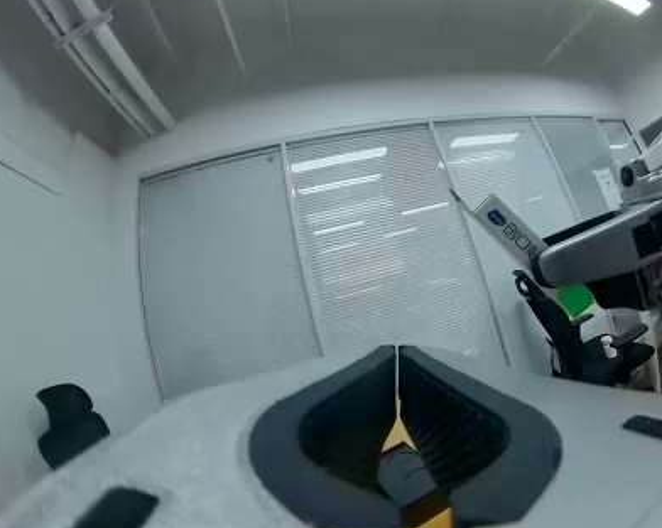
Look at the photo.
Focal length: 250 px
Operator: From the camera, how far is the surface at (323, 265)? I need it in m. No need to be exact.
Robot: 1.5
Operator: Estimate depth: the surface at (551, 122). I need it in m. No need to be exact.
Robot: 1.6
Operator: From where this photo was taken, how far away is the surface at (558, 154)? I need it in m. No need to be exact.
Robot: 1.5
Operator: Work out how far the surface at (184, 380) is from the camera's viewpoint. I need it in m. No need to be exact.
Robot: 1.5
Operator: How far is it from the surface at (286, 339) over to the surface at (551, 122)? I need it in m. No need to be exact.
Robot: 2.9
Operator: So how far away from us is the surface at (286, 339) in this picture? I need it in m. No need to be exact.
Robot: 1.5
